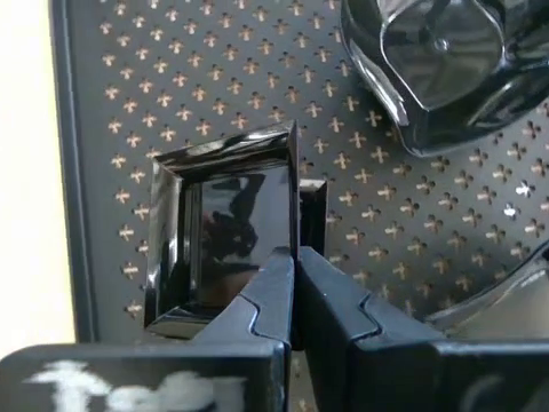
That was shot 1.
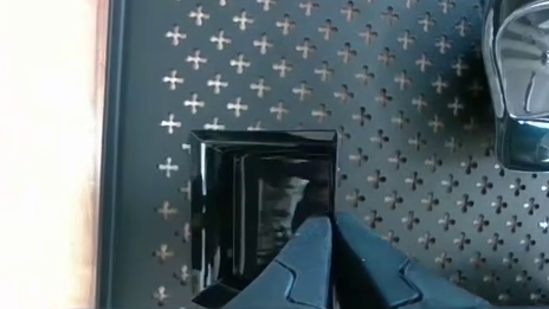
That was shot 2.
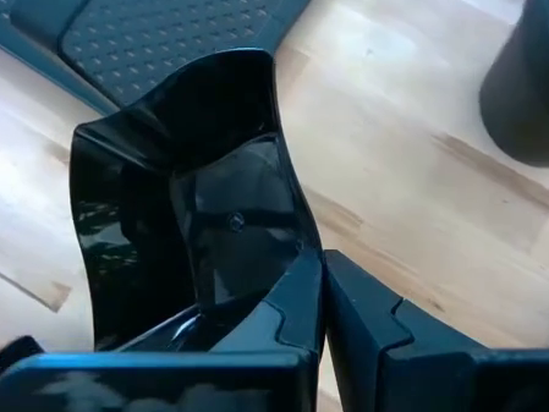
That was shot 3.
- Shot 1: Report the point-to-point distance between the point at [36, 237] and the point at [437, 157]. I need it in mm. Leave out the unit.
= 177
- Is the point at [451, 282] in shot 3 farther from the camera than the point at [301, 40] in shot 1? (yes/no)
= yes
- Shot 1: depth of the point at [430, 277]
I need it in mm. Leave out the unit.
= 151
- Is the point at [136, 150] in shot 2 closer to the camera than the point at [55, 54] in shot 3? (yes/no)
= yes
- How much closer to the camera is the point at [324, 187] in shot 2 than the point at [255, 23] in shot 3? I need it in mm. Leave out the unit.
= 118
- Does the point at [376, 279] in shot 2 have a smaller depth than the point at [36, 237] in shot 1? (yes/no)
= yes
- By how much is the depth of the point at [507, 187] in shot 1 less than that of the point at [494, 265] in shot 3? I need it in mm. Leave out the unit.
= 80
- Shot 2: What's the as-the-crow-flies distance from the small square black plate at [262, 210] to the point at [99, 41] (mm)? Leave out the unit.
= 84
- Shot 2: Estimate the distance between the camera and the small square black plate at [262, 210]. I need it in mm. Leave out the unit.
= 141
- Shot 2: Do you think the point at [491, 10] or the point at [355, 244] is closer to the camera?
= point at [355, 244]
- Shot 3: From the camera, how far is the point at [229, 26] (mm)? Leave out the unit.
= 260
